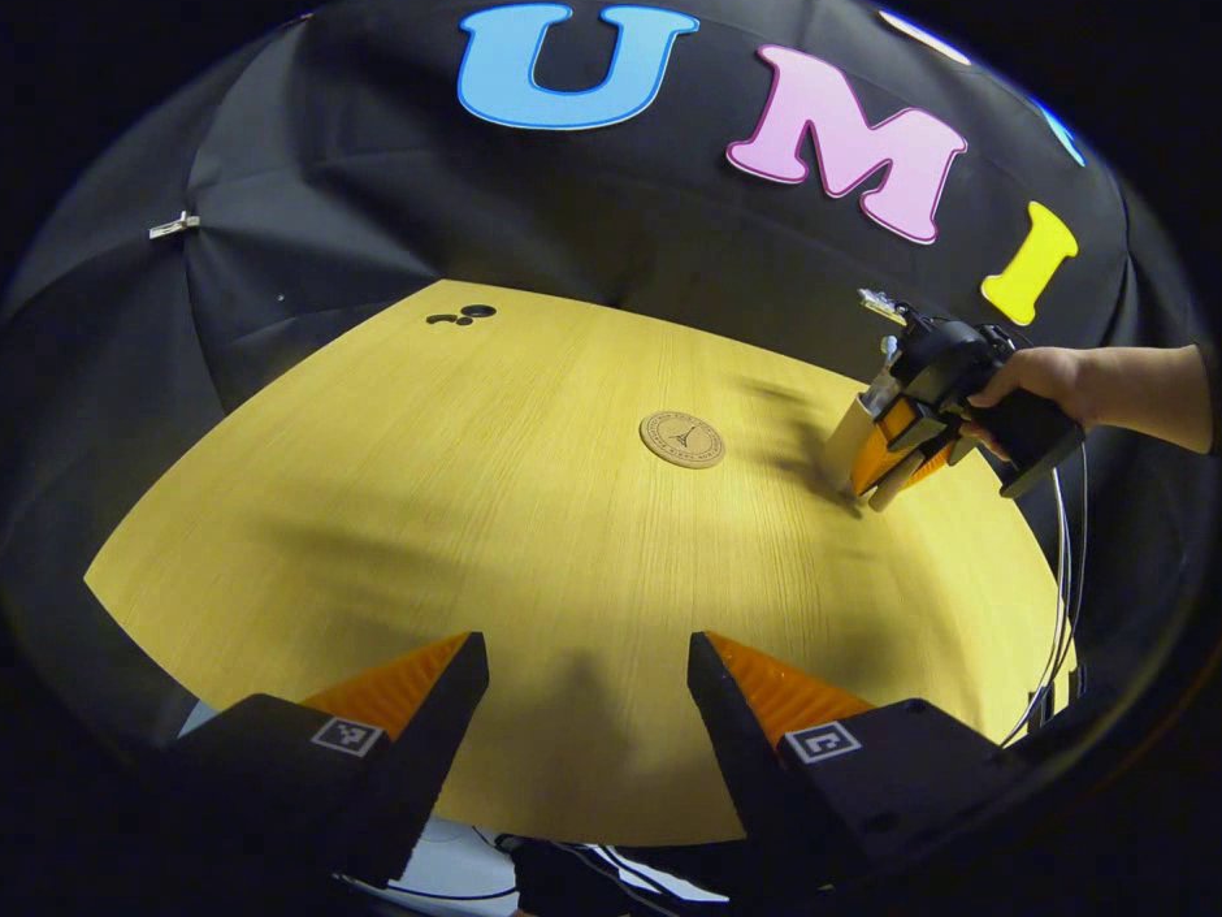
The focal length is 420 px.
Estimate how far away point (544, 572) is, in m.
0.276
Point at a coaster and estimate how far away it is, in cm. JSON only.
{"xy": [681, 438], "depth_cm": 42.8}
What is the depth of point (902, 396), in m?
0.293
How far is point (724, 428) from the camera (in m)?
0.468
